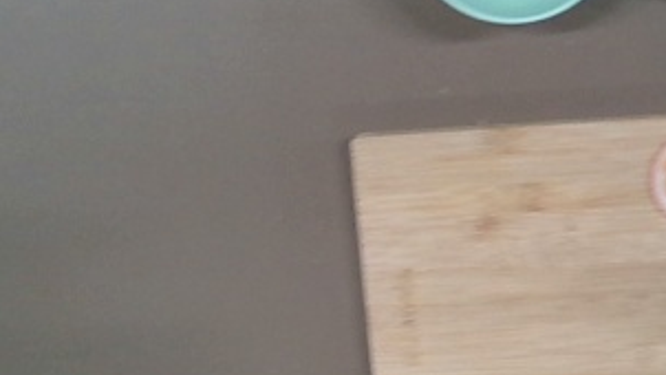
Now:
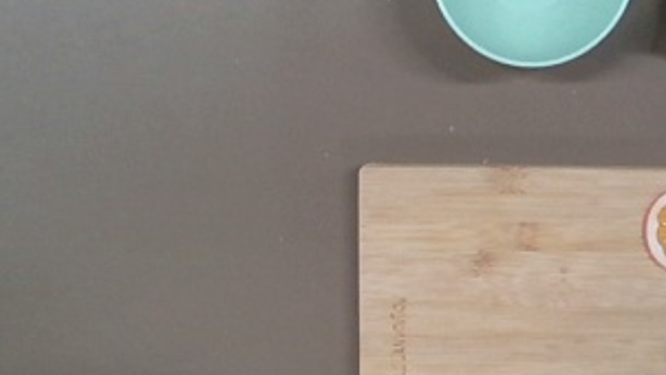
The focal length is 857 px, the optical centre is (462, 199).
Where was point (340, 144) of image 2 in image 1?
[330, 115]
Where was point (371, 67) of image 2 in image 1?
[355, 33]
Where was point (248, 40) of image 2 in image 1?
[224, 15]
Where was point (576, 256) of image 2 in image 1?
[583, 214]
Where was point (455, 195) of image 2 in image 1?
[452, 160]
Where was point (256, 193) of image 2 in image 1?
[249, 172]
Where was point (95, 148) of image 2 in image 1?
[81, 139]
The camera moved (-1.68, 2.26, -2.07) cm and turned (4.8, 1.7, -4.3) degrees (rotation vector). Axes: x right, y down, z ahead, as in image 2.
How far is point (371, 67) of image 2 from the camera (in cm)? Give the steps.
Match in image 1: (355, 33)
Lens distortion: small
Without the rotation = (355, 33) rotated by (-4.8, -1.7, 4.3) degrees = (341, 98)
Shift in y = 98 − 67 = 31 px
Pixels from centre = 98 − 199 = -101 px
Depth = (focal length × move down − pixels from centre × move ahead) ÷ shift = (857 × 2.26 − (-101) × (-2.07)) ÷ 31 = (1936.82 − 209.07) ÷ 31 = 1727.75 ÷ 31 = 55.7 cm
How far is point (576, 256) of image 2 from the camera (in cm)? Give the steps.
Match in image 1: (583, 214)
Lens distortion: small
Without the rotation = (583, 214) rotated by (-4.8, -1.7, 4.3) degrees = (554, 294)
Shift in y = 294 − 256 = 38 px
Pixels from centre = 294 − 199 = 95 px
Depth = (focal length × move down − pixels from centre × move ahead) ÷ shift = (857 × 2.26 − 95 × (-2.07)) ÷ 38 = (1936.82 − (-196.65)) ÷ 38 = 2133.47 ÷ 38 = 56.1 cm
